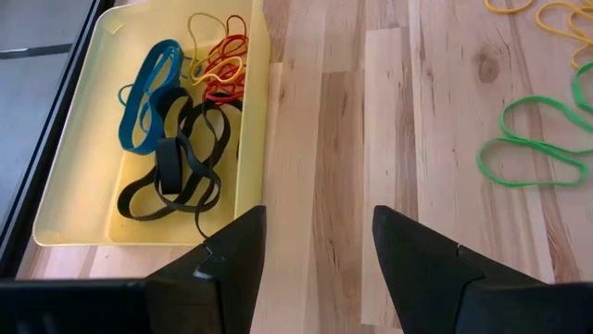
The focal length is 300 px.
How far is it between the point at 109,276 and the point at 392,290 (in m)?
0.307

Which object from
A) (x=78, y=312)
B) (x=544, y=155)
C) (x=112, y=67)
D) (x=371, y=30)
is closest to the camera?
(x=78, y=312)

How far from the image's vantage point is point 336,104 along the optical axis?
11.71 inches

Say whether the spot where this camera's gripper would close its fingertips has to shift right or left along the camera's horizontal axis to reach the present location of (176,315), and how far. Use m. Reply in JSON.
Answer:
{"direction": "left", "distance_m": 0.027}

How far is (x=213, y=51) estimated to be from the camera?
350 mm

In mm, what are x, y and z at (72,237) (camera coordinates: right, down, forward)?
(-211, 63, 278)

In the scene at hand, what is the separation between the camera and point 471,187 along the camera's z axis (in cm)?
24.3

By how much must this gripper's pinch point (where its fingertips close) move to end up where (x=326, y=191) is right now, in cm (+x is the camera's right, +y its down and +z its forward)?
(1.5, 0.1, 16.2)

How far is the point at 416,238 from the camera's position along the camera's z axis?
0.078m

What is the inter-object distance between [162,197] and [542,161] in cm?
32.7

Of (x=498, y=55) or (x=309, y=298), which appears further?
(x=498, y=55)

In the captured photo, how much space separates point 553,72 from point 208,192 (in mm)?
319

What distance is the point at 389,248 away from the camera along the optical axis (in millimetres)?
91

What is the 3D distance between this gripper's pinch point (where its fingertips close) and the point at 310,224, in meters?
0.159

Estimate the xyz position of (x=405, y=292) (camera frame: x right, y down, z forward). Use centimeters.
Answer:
(3.0, 3.4, 8.3)

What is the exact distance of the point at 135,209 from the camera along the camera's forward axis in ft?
1.002

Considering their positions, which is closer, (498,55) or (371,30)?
(498,55)

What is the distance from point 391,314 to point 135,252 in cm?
24.6

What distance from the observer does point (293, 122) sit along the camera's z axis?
302 mm

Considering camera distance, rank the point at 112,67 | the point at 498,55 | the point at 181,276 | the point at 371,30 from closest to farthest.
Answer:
the point at 181,276, the point at 498,55, the point at 371,30, the point at 112,67

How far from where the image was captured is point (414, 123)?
27.2cm

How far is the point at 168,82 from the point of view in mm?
330

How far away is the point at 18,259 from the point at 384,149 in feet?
1.318

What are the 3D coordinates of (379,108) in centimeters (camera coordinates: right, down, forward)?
(7.7, -5.8, 28.5)

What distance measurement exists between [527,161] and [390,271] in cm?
21.8

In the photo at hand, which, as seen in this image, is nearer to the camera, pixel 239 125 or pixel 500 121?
pixel 500 121

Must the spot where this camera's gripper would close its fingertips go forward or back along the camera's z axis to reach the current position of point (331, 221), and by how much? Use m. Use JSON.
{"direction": "forward", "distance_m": 0.153}
